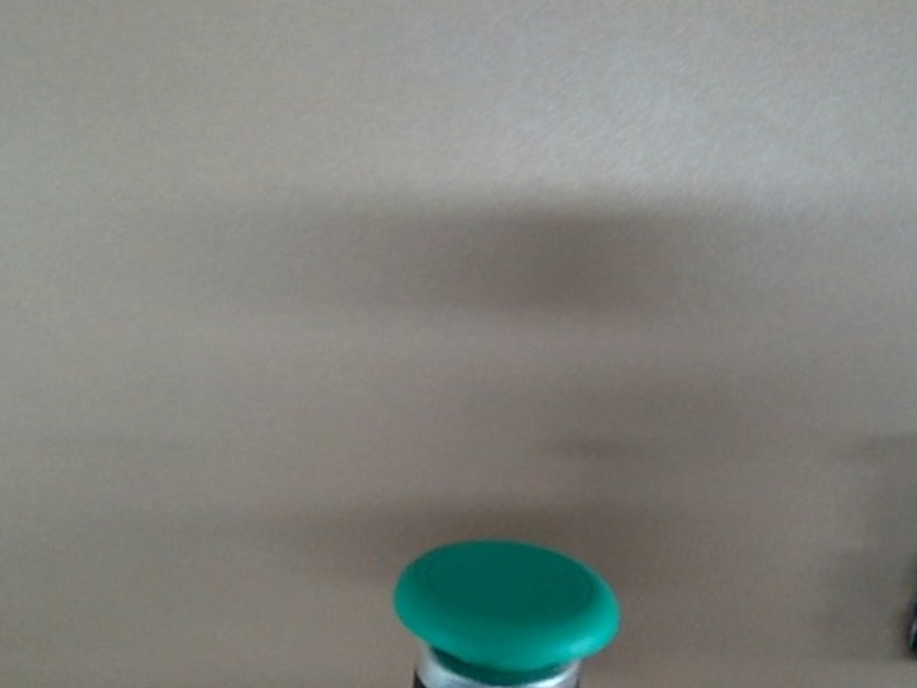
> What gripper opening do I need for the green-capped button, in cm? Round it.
4
